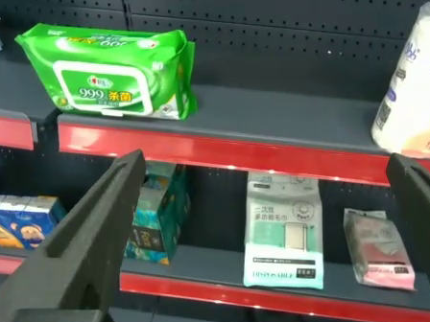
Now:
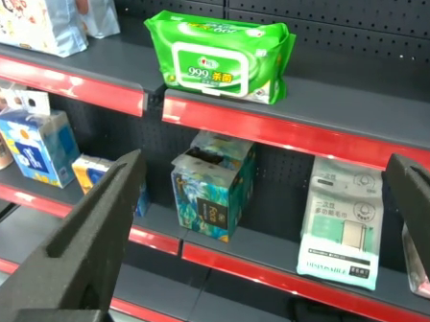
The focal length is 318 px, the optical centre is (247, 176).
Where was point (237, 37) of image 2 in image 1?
[128, 51]
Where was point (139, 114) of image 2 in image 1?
[30, 147]
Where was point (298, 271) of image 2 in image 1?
[246, 283]
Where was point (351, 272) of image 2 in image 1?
[298, 275]
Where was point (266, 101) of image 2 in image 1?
[176, 116]
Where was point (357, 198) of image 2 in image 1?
[295, 198]
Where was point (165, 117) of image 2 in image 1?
[63, 147]
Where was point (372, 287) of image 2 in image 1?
[320, 286]
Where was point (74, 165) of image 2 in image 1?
out of view
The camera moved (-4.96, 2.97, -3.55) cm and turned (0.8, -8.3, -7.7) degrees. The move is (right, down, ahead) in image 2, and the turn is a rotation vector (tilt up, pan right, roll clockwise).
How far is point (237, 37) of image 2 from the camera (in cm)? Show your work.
In image 1: (128, 51)
Lens distortion: small
Corrected for the turn = (128, 51) rotated by (-0.8, 8.3, 7.7) degrees = (195, 50)
Disparity in x = 195 - 237 = -42 px
Pixels from centre = 195 - 247 = -52 px
Depth = (focal length × move right - pixels from centre × move ahead) / disparity = (318 × (-4.96) - (-52) × (-3.55)) / (-42) = (-1577.28 - 184.6) / (-42) = -1761.88 / (-42) = 41.9 cm
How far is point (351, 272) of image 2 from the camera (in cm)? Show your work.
In image 1: (298, 275)
Lens distortion: small
Corrected for the turn = (298, 275) rotated by (-0.8, 8.3, 7.7) degrees = (332, 292)
Disparity in y = 292 - 272 = 20 px
Pixels from centre = 292 - 176 = 116 px
Depth = (focal length × move down - pixels from centre × move ahead) / disparity = (318 × 2.97 - 116 × (-3.55)) / 20 = (944.46 - (-411.8)) / 20 = 1356.26 / 20 = 67.8 cm
